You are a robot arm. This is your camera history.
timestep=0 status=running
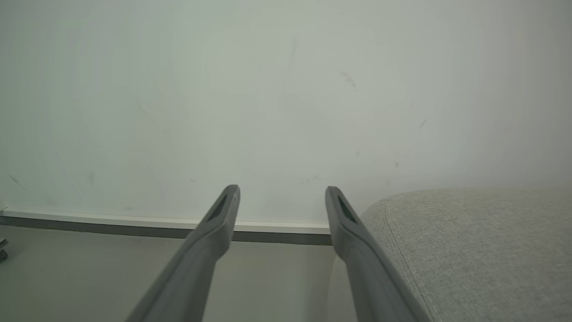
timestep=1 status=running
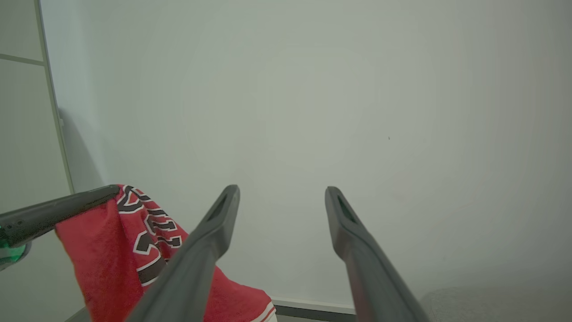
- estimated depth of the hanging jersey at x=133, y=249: 19.0 centimetres
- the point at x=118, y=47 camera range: 70.0 centimetres
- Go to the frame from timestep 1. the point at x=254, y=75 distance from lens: 62.0 centimetres
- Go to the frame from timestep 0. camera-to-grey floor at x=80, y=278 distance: 51.5 centimetres
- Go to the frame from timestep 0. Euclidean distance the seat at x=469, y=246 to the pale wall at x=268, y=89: 38.5 centimetres
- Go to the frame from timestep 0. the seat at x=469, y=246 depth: 17.3 centimetres
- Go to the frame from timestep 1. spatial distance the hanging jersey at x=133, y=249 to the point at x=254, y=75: 55.8 centimetres
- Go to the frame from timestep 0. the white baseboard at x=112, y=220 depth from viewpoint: 61.0 centimetres
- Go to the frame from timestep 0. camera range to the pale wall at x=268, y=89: 42.5 centimetres
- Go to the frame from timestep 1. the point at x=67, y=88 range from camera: 80.2 centimetres
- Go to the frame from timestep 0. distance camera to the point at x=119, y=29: 38.7 centimetres
